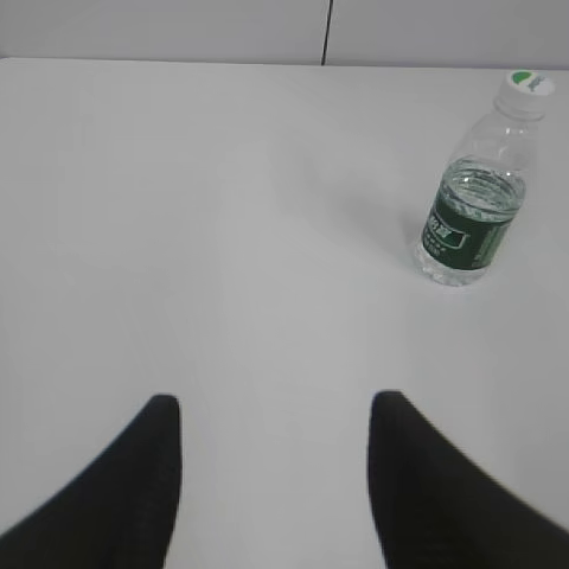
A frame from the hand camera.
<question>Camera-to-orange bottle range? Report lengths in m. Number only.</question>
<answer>not visible</answer>
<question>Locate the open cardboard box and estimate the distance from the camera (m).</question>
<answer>can't see any open cardboard box</answer>
